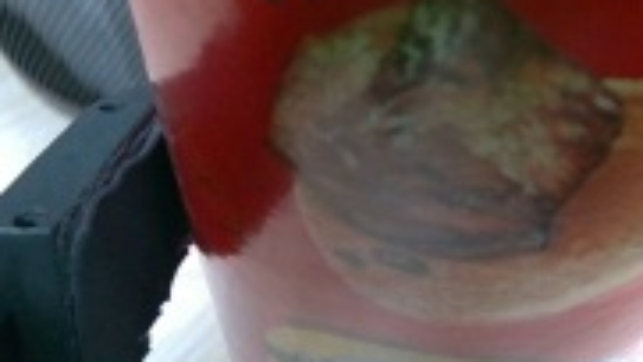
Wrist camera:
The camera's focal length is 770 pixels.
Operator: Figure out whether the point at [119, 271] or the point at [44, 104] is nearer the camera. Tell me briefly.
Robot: It looks like the point at [119, 271] is nearer.
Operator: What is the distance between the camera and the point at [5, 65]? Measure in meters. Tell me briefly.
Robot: I'd estimate 0.317 m.
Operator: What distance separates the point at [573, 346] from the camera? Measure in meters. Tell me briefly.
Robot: 0.072 m, roughly.
